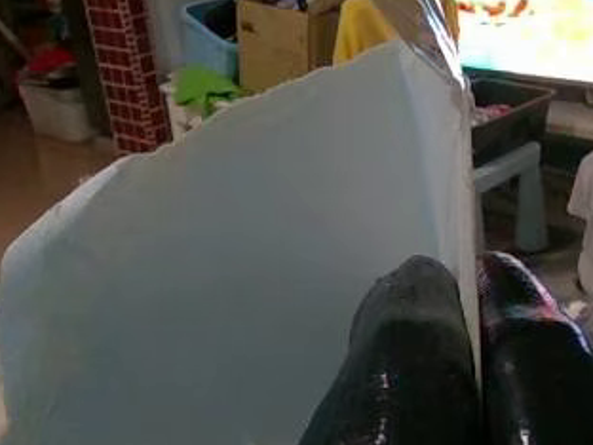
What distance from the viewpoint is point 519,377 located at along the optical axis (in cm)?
6.3

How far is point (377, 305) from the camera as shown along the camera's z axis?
0.076 meters

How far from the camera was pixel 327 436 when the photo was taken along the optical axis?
0.204 ft

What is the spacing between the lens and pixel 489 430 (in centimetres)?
6.3

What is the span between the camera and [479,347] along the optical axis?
0.070m

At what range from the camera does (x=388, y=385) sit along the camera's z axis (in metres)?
0.063

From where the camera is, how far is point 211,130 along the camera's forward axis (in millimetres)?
142

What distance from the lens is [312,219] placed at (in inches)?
5.19
